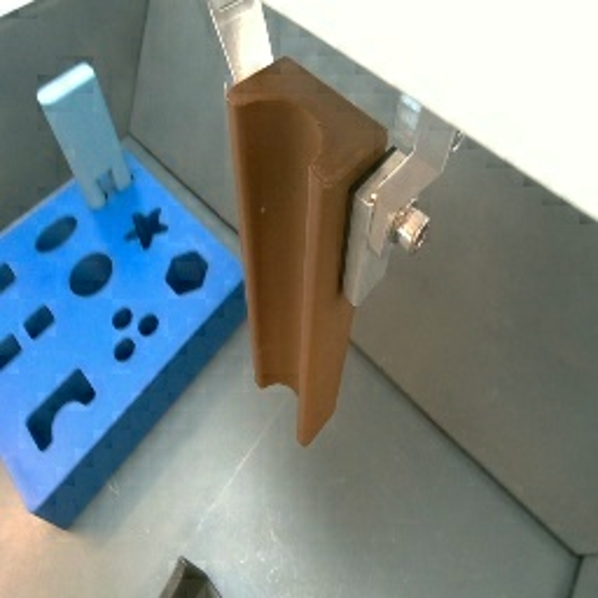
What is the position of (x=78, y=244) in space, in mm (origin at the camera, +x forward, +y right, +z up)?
(382, -226, 43)

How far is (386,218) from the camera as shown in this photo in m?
0.103

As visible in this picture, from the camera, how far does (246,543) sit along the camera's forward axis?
303mm

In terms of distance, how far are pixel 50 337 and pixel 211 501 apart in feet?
0.610

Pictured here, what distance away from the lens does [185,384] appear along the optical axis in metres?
0.360

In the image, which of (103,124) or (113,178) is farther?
(113,178)

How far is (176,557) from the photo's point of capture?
0.981 feet

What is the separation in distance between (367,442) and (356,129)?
274 millimetres

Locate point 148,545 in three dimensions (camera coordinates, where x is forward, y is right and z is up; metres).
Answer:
(0.303, -0.120, -0.155)

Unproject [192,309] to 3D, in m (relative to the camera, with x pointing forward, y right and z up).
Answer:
(0.344, -0.094, -0.007)

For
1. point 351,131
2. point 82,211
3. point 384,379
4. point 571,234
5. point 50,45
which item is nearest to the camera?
point 351,131

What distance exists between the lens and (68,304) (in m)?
0.348

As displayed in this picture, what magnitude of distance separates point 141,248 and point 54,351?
108 mm

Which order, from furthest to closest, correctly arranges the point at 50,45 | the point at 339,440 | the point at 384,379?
the point at 50,45
the point at 384,379
the point at 339,440

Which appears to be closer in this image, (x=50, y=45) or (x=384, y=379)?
(x=384, y=379)

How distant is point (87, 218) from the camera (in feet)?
1.306

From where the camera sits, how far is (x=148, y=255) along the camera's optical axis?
374mm

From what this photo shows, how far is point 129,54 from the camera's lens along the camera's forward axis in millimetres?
504

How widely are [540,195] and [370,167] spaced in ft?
0.827

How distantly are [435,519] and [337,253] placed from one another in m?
0.266

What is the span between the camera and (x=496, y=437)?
1.029 ft

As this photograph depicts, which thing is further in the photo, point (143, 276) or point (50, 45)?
point (50, 45)
